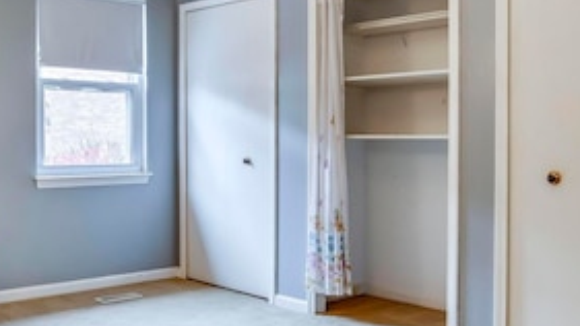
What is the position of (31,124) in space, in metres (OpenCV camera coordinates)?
(-1.69, -0.25, 4.57)

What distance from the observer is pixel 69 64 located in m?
4.76

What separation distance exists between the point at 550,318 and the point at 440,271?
127 cm

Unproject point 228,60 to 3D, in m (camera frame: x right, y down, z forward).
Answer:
(-0.44, -0.70, 5.00)

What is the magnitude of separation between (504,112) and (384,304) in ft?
5.77

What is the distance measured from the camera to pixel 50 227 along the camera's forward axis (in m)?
4.68

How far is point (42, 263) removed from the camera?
15.3 ft

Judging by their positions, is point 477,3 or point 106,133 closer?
point 477,3

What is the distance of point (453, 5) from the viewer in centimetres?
379

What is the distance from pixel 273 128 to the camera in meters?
4.73

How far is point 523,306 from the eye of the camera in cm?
364

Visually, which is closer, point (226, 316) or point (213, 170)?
point (226, 316)

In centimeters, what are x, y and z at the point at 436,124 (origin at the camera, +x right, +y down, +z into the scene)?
(90, -24, 481)

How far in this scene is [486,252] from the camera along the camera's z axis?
374cm

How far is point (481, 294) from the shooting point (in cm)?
377

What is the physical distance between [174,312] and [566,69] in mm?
2487

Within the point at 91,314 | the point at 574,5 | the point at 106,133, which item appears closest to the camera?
the point at 574,5

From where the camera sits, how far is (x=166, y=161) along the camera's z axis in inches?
211

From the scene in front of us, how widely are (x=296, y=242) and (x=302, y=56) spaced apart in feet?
3.79

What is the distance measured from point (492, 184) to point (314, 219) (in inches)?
44.6

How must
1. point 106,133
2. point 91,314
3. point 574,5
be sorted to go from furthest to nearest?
point 106,133
point 91,314
point 574,5

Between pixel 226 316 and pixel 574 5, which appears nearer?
pixel 574 5

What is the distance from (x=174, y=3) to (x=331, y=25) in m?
1.47
